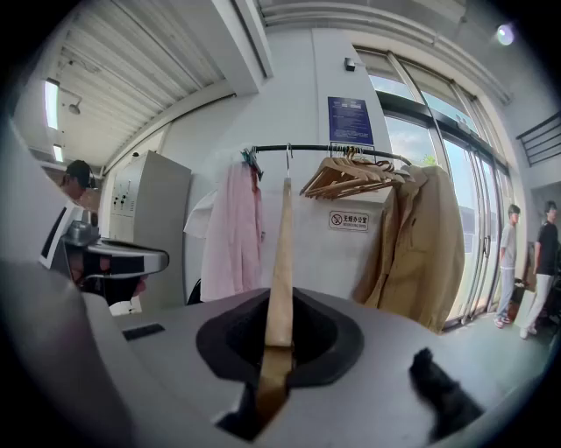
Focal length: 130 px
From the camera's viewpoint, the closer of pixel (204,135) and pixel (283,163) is pixel (283,163).
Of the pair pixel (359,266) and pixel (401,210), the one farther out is pixel (359,266).
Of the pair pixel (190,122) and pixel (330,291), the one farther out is pixel (190,122).
